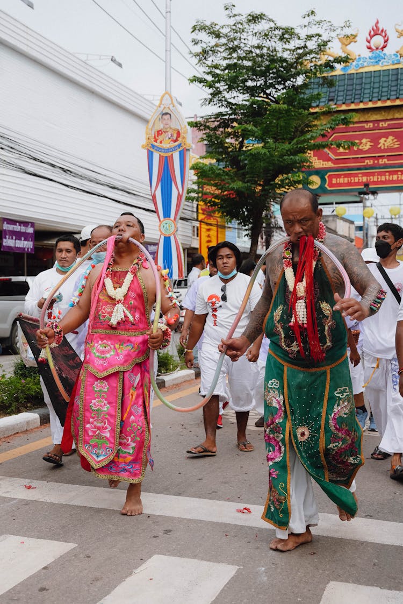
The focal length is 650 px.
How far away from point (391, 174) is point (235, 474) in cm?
2026

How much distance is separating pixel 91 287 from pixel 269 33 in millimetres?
18209

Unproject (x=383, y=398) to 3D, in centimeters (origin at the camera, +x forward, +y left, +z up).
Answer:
(556, -157, -83)

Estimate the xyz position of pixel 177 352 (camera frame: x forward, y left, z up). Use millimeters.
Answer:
(11680, 433, -904)

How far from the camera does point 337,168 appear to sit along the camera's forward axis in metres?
24.0

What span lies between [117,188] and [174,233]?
32.9ft

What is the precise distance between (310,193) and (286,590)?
6.63 ft

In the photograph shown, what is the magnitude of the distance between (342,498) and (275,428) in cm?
51

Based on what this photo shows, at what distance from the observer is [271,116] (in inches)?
778

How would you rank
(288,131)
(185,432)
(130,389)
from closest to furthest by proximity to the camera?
(130,389) < (185,432) < (288,131)

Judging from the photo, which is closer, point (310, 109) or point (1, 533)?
point (1, 533)

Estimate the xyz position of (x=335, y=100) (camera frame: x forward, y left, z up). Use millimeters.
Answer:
(23734, -4910, 7390)

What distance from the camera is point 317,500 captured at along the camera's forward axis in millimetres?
4496

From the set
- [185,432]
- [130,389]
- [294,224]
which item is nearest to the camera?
[294,224]

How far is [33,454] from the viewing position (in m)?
5.62

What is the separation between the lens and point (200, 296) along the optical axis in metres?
6.27

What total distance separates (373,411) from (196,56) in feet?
58.1

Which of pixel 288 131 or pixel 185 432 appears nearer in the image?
pixel 185 432

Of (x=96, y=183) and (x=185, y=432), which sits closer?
(x=185, y=432)

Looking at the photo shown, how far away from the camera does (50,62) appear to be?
1788cm

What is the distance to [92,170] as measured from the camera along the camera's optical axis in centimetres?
2020

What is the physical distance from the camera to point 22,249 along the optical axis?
17.1m

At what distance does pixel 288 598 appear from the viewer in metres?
3.00
